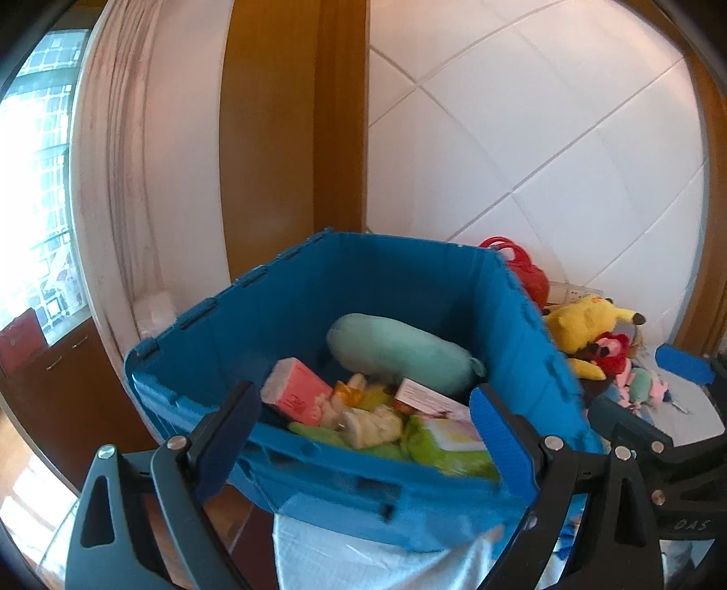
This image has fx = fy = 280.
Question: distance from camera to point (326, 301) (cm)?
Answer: About 60.1 cm.

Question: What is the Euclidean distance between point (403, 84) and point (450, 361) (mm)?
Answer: About 740 mm.

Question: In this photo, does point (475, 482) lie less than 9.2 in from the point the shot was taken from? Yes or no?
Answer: Yes.

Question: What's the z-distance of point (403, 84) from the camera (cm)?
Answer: About 59.9 cm.

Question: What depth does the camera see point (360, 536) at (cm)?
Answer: About 28.7 cm.

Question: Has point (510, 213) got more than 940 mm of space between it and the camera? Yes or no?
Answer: No.

